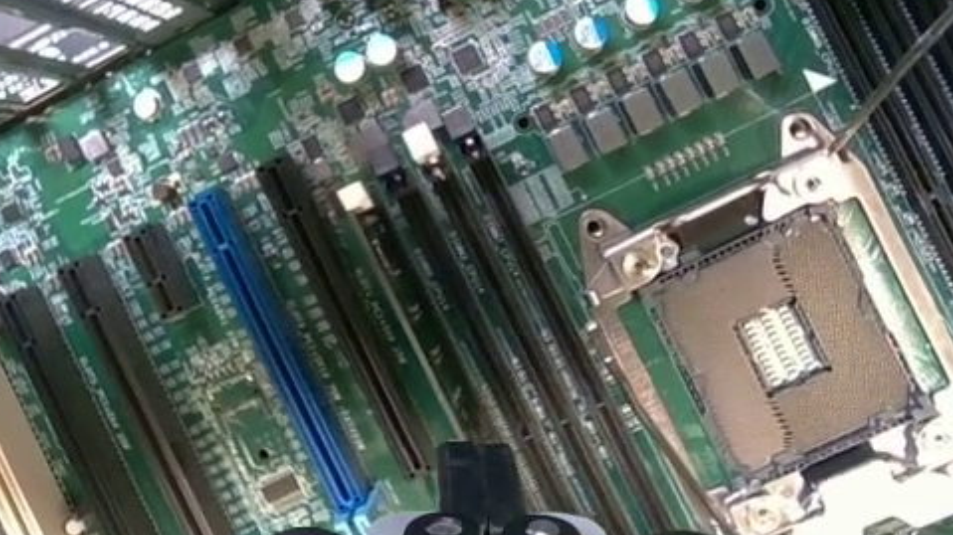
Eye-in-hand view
Give your best guess for how wide the open processor socket at pixel (792, 351) is. Measure in inches. 3.0in.
How far off is the green motherboard at pixel (613, 22) from whoever took this picture? Measure in inches. 7.9in.
How far is the open processor socket at pixel (792, 351) from me, looking through this camera? Measure in inches. 7.8in.
